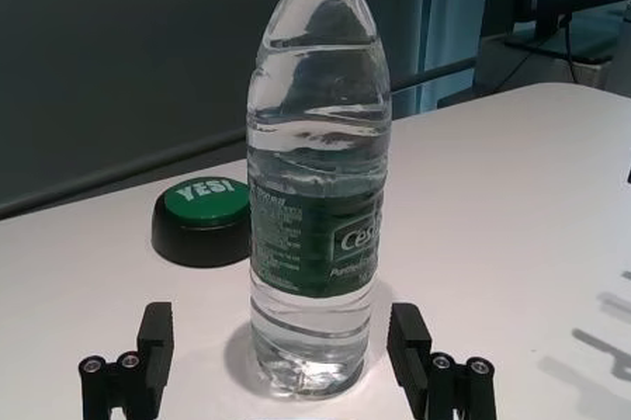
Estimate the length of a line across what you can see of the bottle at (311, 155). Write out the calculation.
True size ~ 5.8 cm
Edges: (248, 155), (387, 155)
Apparent size = 387 - 248 = 139 px
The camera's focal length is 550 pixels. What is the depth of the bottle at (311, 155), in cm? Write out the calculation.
Distance = focal length * true size / apparent size = 550 * 5.8 / 139 = 22.9 cm
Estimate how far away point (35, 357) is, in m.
0.301
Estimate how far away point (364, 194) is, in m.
0.227
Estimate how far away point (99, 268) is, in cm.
37.3
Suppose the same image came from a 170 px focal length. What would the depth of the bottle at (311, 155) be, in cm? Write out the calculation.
Distance = focal length * true size / apparent size = 170 * 5.8 / 139 = 7.1 cm
